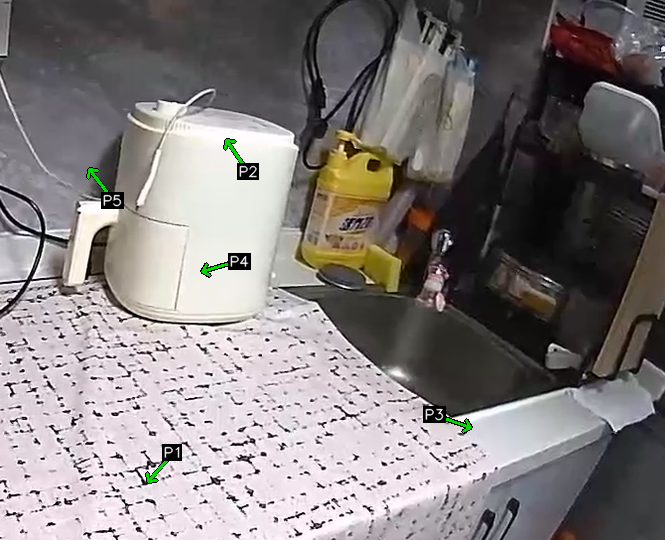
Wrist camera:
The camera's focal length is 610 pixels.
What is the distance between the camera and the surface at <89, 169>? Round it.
It's roughly 82 cm from the lens.
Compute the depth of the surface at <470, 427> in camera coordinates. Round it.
The surface at <470, 427> sits about 71 cm away.
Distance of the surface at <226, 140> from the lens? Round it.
It's roughly 67 cm from the lens.
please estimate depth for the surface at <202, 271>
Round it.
The camera is 73 cm from the surface at <202, 271>.
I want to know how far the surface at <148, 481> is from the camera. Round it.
47 cm, roughly.
